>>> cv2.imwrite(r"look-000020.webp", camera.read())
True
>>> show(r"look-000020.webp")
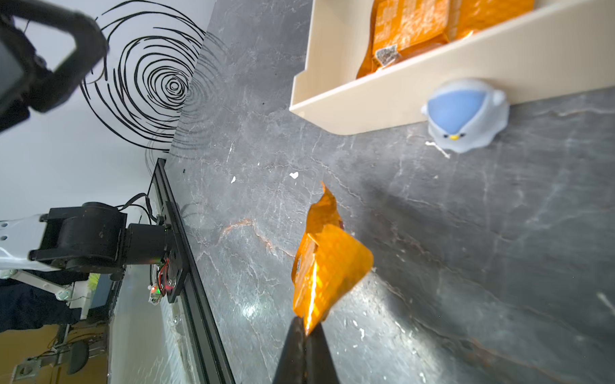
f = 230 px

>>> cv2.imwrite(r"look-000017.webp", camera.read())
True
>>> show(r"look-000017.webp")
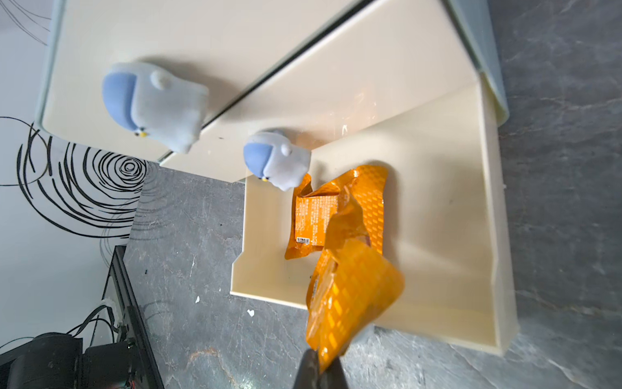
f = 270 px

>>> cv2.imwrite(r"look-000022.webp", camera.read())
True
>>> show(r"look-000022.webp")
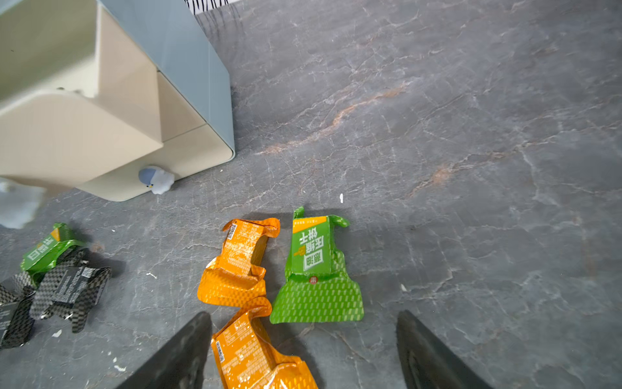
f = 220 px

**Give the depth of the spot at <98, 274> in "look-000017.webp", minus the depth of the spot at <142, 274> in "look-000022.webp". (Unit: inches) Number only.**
17.4

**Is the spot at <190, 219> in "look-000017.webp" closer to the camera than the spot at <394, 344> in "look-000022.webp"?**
No

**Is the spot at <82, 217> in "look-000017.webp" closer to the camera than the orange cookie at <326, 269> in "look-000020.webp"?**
No

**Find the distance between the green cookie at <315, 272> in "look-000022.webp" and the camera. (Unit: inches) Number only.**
6.5

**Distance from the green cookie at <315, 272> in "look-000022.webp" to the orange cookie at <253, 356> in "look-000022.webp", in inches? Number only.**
2.7

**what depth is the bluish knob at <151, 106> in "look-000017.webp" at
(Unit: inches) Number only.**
3.5

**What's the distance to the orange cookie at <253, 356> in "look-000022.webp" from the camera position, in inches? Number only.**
6.0

